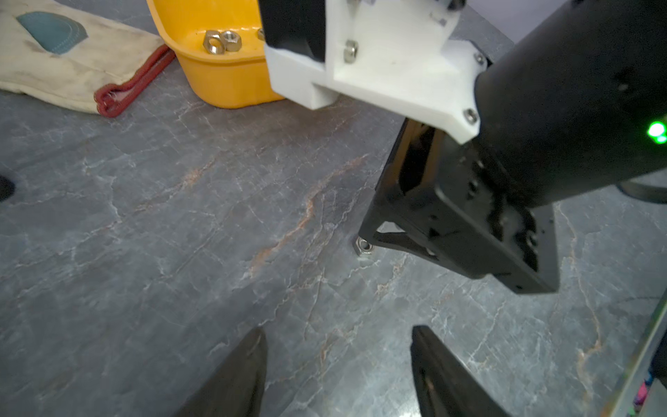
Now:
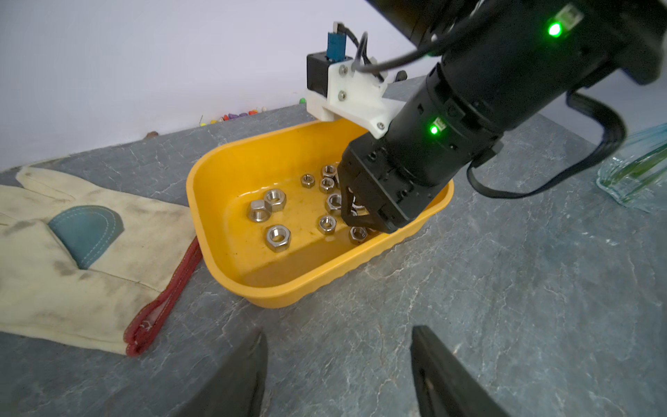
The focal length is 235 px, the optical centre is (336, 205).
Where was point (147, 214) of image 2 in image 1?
[109, 29]
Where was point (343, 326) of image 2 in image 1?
[278, 129]
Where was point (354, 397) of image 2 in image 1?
[279, 166]
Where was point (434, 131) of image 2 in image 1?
moved
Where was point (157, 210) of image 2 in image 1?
[119, 28]
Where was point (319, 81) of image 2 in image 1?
moved
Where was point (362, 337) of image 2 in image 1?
[292, 138]
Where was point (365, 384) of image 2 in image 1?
[289, 161]
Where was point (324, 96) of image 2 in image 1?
moved
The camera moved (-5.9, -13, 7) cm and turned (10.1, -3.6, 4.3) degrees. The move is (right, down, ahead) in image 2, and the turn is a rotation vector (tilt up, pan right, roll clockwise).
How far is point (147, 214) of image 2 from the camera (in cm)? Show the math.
In image 1: (109, 29)
Lens distortion: small, but non-square pixels can throw off triangulation
Depth by eye ≈ 24.9 cm
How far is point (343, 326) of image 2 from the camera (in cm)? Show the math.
In image 1: (278, 129)
Lens distortion: small, but non-square pixels can throw off triangulation
Depth by eye ≈ 21.2 cm
